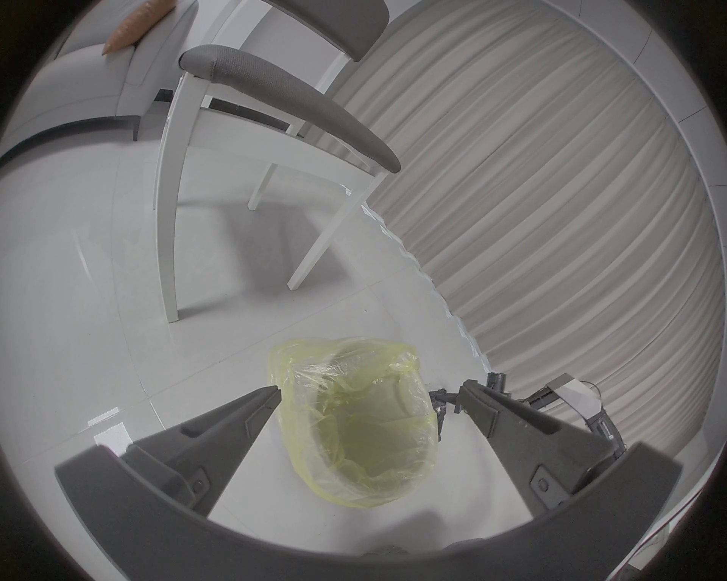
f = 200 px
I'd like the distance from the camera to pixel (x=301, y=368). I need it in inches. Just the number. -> 8.2
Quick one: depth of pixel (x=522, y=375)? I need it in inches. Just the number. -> 47.9
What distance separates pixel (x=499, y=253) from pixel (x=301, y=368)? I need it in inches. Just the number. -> 54.6
